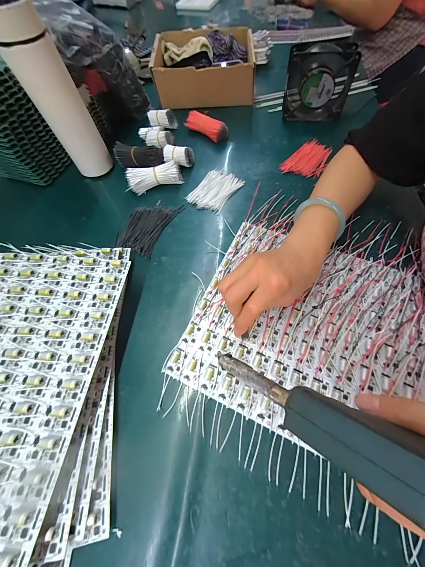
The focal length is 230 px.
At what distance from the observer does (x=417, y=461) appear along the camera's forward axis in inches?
4.27

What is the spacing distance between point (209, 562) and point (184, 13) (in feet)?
4.385

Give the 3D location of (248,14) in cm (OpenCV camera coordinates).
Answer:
(12.8, -95.0, 72.5)

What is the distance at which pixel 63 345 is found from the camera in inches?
10.33

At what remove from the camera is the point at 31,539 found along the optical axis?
0.667 feet

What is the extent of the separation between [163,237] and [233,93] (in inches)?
14.91

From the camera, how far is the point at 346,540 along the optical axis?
0.696 ft

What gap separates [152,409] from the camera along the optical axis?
0.271 meters

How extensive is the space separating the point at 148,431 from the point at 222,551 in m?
0.114

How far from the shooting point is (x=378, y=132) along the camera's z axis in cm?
27.3

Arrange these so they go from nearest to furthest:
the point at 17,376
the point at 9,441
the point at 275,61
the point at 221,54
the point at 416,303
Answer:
the point at 9,441
the point at 17,376
the point at 416,303
the point at 221,54
the point at 275,61

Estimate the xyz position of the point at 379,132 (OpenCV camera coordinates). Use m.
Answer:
(0.218, -0.197, 0.272)

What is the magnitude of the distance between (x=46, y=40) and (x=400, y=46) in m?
1.068

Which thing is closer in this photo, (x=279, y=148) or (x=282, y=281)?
(x=282, y=281)

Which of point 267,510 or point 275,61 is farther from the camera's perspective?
point 275,61

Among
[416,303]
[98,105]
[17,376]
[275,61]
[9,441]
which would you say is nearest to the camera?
[9,441]

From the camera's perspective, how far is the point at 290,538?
220 mm

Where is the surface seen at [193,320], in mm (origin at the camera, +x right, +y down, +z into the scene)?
(-22, 44, 311)

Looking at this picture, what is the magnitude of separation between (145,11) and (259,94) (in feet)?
2.889

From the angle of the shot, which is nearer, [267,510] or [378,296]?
[267,510]

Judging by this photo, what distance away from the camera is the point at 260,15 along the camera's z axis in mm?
714

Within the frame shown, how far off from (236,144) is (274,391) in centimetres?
45.3

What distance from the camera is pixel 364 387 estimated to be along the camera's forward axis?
0.257 metres
